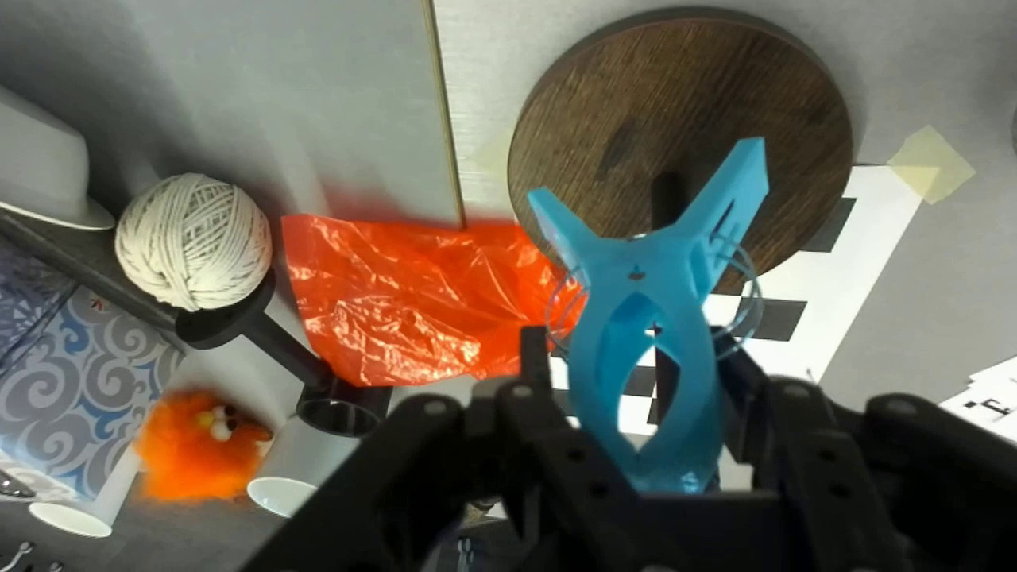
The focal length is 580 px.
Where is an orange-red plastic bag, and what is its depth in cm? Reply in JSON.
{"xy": [422, 295], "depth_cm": 37.2}
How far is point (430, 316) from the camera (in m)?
0.384
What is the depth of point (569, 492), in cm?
8.8
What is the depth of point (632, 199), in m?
0.311
